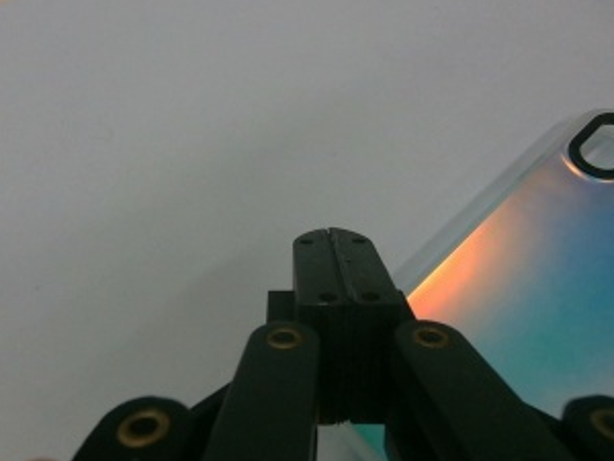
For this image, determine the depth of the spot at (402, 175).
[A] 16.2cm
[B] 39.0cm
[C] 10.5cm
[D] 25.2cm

[A] 16.2cm

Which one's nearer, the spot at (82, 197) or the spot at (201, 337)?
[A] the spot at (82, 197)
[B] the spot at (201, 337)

[B] the spot at (201, 337)

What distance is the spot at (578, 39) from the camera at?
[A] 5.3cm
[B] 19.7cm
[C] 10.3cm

[B] 19.7cm

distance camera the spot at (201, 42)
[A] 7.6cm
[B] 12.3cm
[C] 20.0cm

[C] 20.0cm

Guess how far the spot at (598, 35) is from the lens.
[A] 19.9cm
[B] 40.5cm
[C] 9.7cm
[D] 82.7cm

[A] 19.9cm

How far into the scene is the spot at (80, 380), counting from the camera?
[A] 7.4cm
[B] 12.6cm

[B] 12.6cm

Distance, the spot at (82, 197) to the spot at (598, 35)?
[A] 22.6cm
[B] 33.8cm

[A] 22.6cm

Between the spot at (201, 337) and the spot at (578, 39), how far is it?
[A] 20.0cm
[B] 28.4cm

[A] 20.0cm

